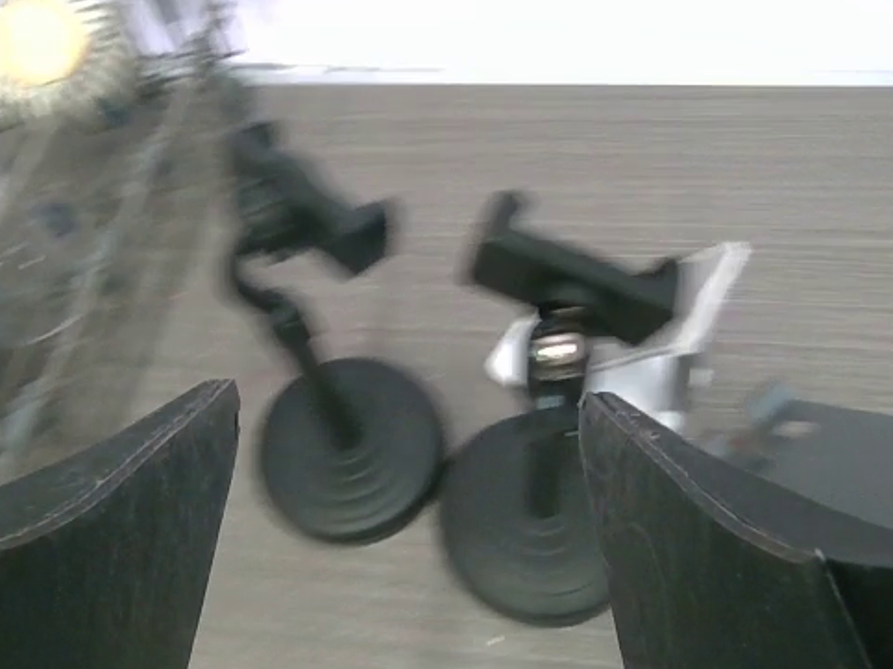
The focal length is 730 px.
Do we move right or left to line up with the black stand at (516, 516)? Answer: Right.
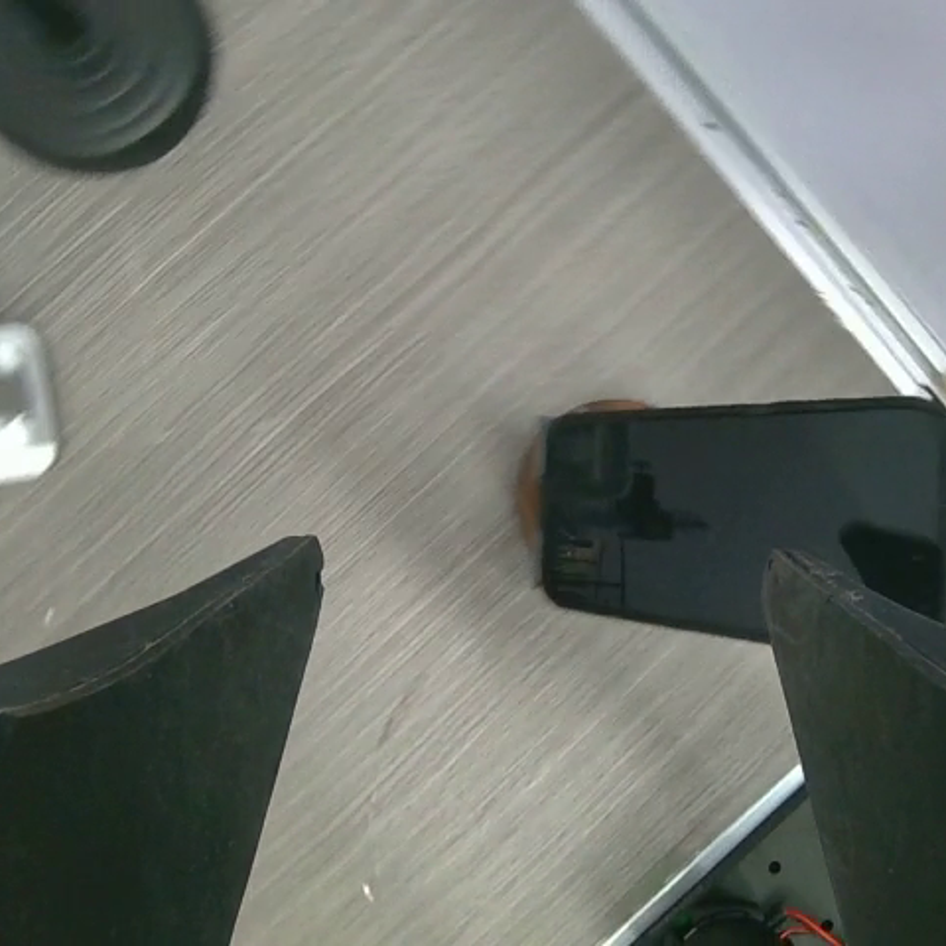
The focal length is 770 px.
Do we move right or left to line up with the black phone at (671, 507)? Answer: Right.
